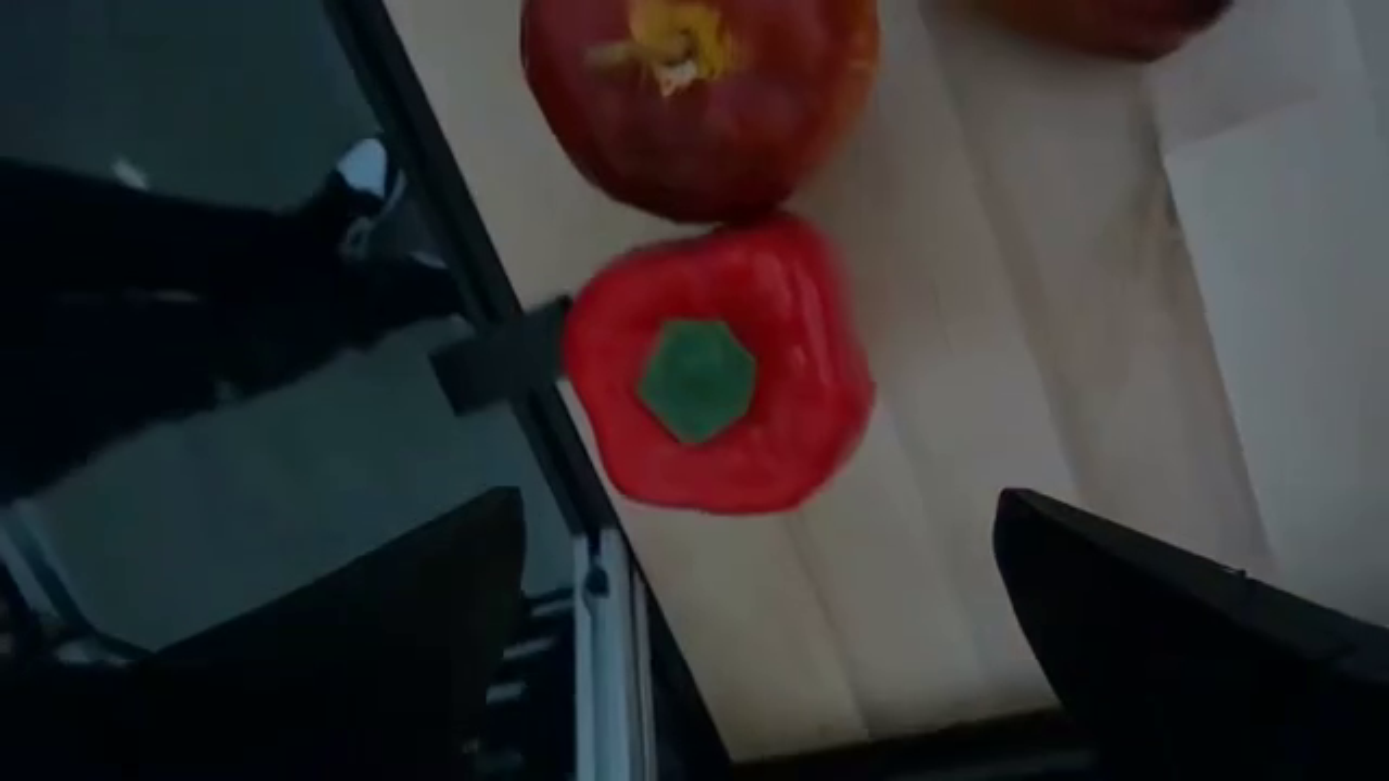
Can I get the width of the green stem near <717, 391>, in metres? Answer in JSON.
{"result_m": 0.024}
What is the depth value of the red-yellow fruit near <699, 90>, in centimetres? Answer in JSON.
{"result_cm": 13.1}
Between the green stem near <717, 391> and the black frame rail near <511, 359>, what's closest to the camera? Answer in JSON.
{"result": "green stem"}
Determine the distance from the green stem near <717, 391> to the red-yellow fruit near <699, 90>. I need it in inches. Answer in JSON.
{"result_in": 2.3}
